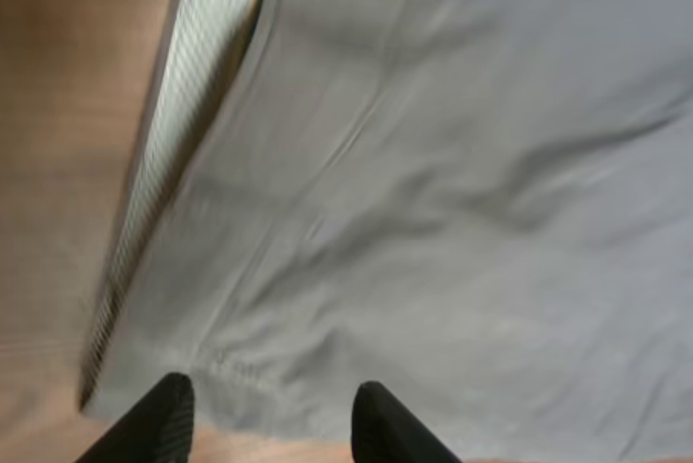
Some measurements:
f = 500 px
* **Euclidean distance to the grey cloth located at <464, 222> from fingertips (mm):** 124
